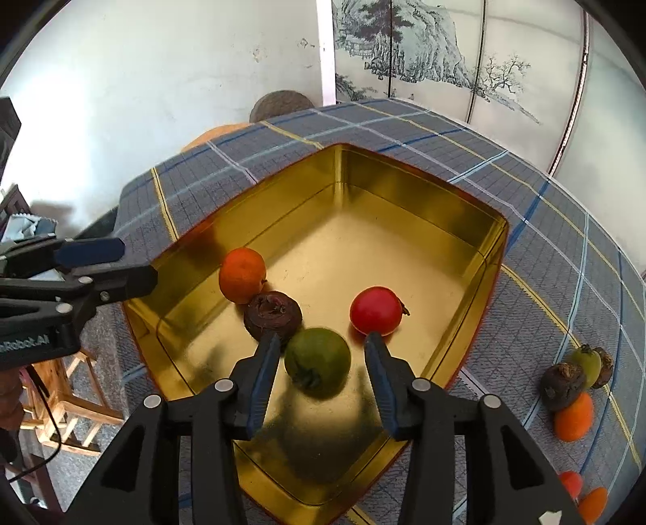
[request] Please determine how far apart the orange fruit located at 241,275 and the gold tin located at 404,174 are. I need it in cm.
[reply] approx 16.0 cm
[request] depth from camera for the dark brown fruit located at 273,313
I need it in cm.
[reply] The dark brown fruit located at 273,313 sits about 14.5 cm away.
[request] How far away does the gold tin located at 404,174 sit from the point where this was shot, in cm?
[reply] The gold tin located at 404,174 sits about 19.9 cm away.
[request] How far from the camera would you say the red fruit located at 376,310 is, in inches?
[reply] The depth is 5.5 in.
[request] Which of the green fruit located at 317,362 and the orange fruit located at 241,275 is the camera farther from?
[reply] The orange fruit is more distant.
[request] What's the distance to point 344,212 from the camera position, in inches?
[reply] Roughly 8.9 in.
